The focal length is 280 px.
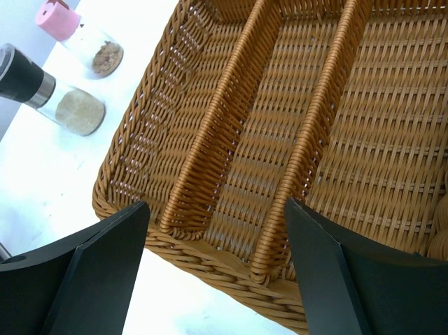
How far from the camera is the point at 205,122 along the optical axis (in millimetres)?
234

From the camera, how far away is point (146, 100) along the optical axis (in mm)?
293

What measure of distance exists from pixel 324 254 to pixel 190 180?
0.15m

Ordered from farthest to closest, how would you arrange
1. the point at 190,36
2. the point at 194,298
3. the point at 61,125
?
the point at 61,125 > the point at 190,36 > the point at 194,298

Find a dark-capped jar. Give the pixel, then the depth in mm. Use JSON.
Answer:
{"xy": [32, 79], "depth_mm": 325}

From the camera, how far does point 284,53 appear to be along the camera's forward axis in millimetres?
286

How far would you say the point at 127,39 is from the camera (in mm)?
451

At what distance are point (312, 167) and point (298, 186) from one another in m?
0.03

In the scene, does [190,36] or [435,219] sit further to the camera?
[190,36]

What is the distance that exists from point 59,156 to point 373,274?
47.8cm

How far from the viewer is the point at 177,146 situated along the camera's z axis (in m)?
0.31

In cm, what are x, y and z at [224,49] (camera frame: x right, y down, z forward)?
(0.0, -14.3, 32.7)

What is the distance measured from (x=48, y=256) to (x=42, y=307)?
15mm

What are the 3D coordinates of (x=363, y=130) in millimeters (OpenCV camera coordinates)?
(114, -33, 224)

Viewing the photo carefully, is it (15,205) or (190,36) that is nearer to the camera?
(190,36)

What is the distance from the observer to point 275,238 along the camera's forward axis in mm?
183

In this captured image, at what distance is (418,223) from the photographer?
0.19 metres

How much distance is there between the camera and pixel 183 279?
26.7cm
